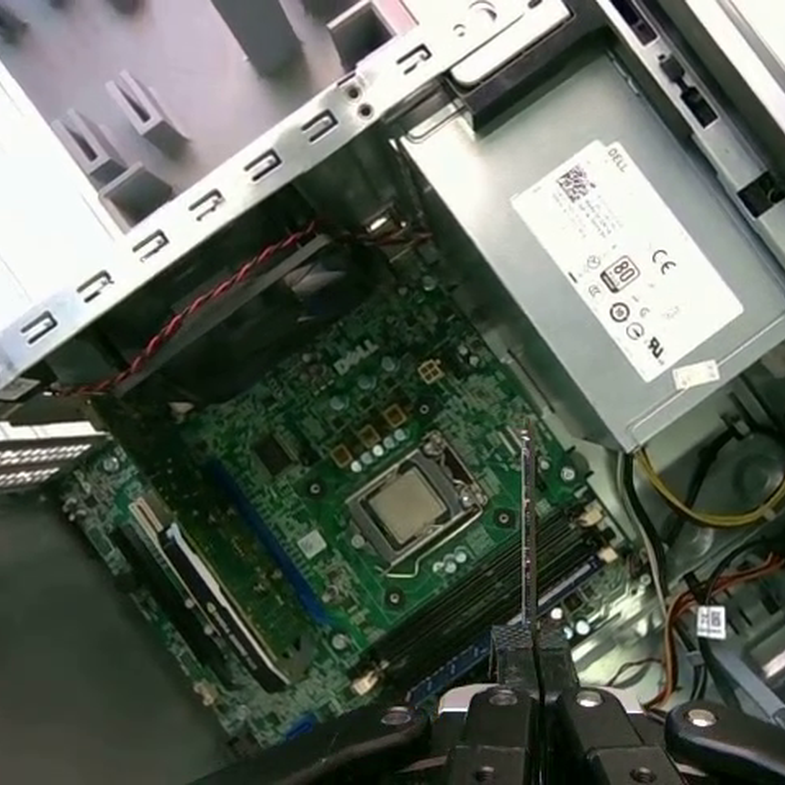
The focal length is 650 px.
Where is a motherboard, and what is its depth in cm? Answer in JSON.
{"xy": [311, 532], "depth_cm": 35.9}
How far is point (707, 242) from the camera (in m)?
0.22
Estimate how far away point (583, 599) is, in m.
0.36
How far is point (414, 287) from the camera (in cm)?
36.4
